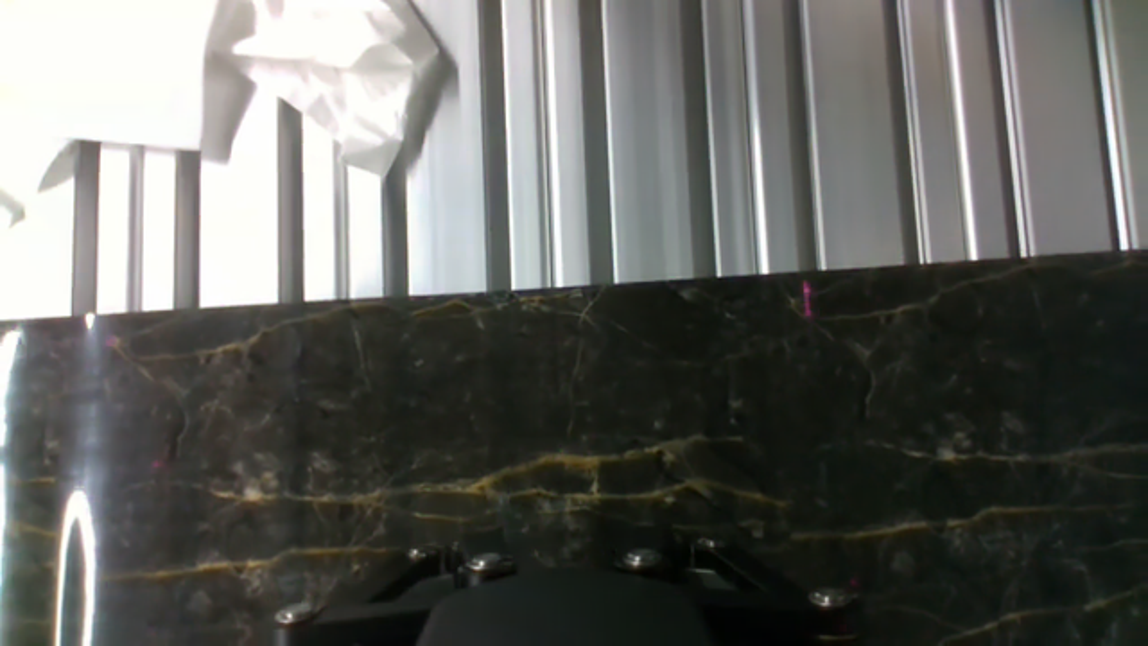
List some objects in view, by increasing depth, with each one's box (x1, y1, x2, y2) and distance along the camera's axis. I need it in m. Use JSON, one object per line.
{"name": "white paper sheet", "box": [230, 0, 438, 176], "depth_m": 0.305}
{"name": "crumpled white paper", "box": [0, 0, 438, 203], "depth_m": 0.309}

